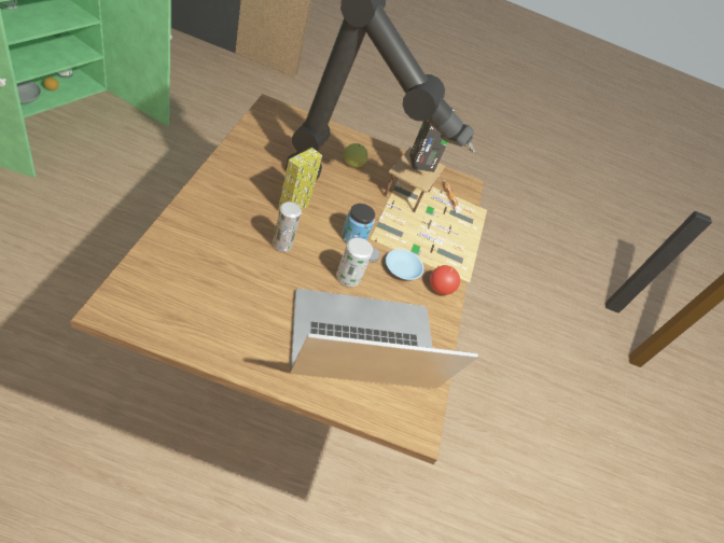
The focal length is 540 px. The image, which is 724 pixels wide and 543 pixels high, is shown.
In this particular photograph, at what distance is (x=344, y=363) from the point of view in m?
1.129

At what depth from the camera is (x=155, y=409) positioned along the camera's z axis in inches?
68.86

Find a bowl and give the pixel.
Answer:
(404, 264)

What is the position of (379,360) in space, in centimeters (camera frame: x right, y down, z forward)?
(3.6, 18.1, 110.8)

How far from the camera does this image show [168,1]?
2.197 meters

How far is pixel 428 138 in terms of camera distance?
154.4cm

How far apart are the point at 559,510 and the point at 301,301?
1267 mm

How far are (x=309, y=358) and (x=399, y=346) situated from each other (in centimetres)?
18.9

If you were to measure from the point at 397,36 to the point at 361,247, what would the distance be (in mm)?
498

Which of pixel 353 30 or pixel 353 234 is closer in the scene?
pixel 353 30

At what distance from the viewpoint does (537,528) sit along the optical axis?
182.9cm

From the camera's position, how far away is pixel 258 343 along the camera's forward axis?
122.2 cm

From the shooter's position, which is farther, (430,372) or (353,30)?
(353,30)

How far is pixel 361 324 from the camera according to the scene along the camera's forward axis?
1.316 meters

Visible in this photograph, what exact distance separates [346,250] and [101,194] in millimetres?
1422

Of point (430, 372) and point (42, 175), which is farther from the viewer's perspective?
point (42, 175)

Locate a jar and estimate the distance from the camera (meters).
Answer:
[358,222], 1.432 meters

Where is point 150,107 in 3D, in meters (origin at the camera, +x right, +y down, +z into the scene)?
(-1.020, -0.792, 2.620)

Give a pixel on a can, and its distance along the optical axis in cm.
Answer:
[287,226], 134.3 cm

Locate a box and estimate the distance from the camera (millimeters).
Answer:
(301, 178), 1408 millimeters

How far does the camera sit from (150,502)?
1.576 m
